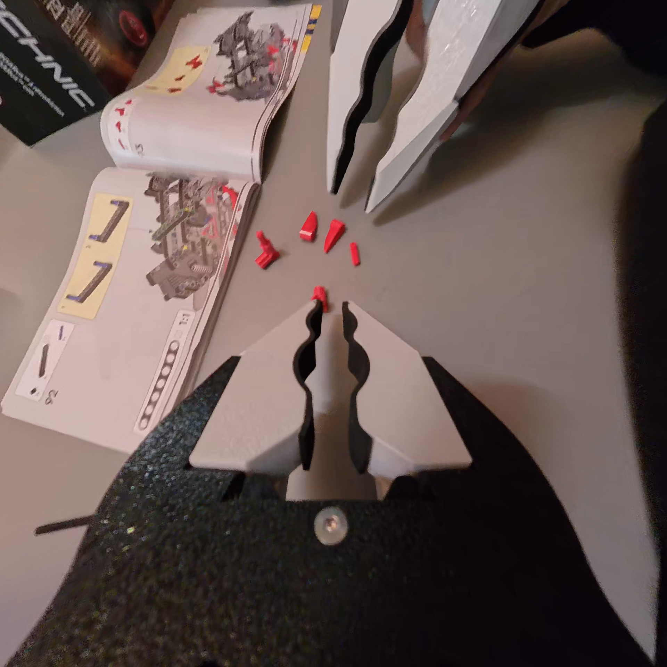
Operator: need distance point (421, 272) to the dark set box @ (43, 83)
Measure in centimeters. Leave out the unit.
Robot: 33.4
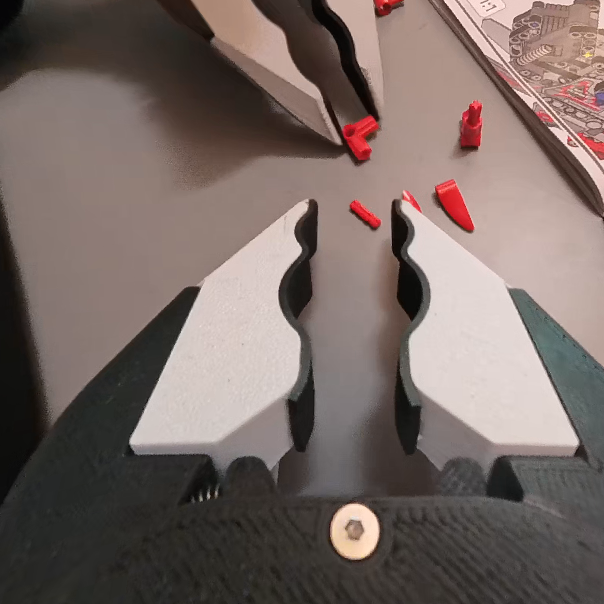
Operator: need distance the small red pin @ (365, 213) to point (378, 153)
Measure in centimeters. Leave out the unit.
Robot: 3.2
